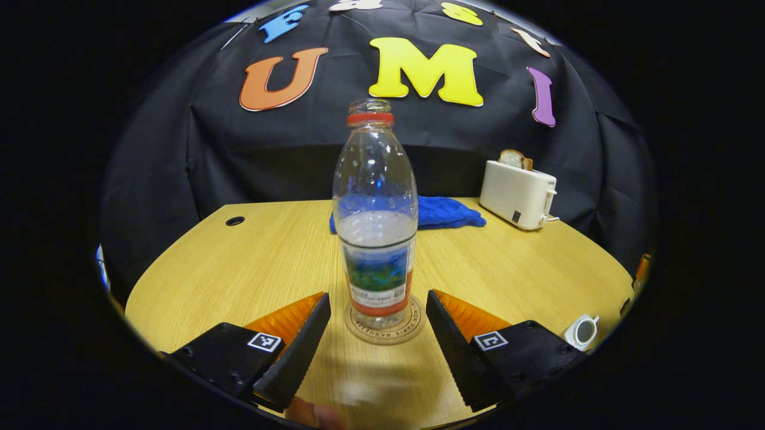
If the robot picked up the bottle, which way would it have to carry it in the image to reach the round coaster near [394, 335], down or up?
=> down
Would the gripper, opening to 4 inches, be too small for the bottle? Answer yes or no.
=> no
